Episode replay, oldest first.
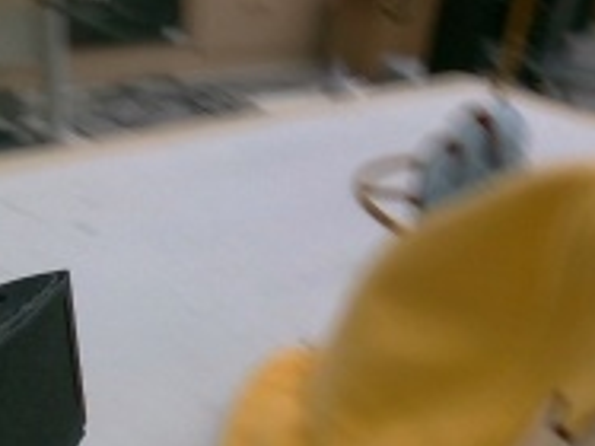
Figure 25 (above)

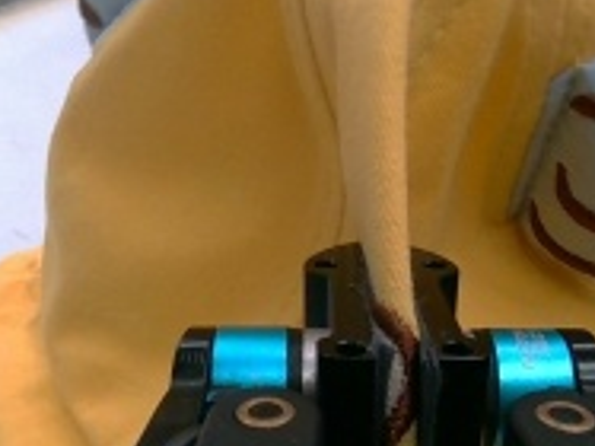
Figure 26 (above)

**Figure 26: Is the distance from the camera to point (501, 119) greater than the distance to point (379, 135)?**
Yes.

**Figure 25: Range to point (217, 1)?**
3.11 m.

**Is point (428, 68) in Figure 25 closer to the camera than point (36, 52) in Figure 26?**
No.

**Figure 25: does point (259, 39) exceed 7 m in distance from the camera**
No.

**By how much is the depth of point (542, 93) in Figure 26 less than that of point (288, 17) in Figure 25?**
3.21 m.

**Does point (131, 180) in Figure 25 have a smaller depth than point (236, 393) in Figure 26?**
No.

